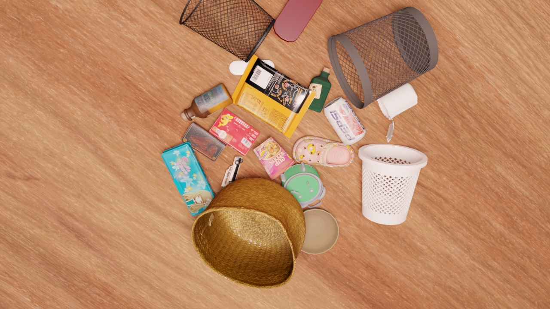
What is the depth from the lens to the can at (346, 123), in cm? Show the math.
Edges: (331, 101), (357, 141)
Real size across the line of sight ≈ 14.6 cm
Size in pixels = √((357 − 331)² + (141 − 101)²) = 48 px
Focal length ≈ 390 px
Depth = focal length × real size ÷ size in pixels = 390 × 14.6 ÷ 48 = 118.6 cm
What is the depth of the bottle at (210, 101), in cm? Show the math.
Edges: (182, 118), (228, 92)
Real size across the line of sight ≈ 15.8 cm
Size in pixels = √((228 − 182)² + (118 − 92)²) = 53 px
Depth = focal length × real size ÷ size in pixels = 390 × 15.8 ÷ 53 = 116.3 cm
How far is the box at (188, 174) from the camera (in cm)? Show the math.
Edges: (174, 147), (205, 209)
Real size across the line of sight ≈ 21.6 cm
Size in pixels = √((205 − 174)² + (209 − 147)²) = 69 px
Depth = focal length × real size ÷ size in pixels = 390 × 21.6 ÷ 69 = 122.1 cm
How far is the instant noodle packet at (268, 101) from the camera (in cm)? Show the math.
Edges: (241, 77), (303, 115)
Real size across the line of sight ≈ 21.9 cm
Size in pixels = √((303 − 241)² + (115 − 77)²) = 73 px
Depth = focal length × real size ÷ size in pixels = 390 × 21.9 ÷ 73 = 117.0 cm
